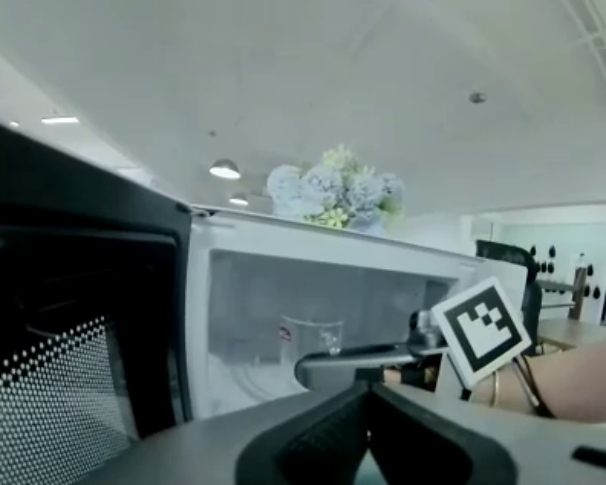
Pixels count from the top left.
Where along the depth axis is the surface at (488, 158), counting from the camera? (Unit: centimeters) 308.1 cm.
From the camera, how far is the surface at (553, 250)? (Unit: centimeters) 301.1 cm.
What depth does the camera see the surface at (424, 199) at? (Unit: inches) 179.1 in.
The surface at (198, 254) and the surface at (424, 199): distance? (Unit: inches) 205.7 in.
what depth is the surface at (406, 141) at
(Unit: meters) 3.757 m.
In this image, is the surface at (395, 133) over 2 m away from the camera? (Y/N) Y.
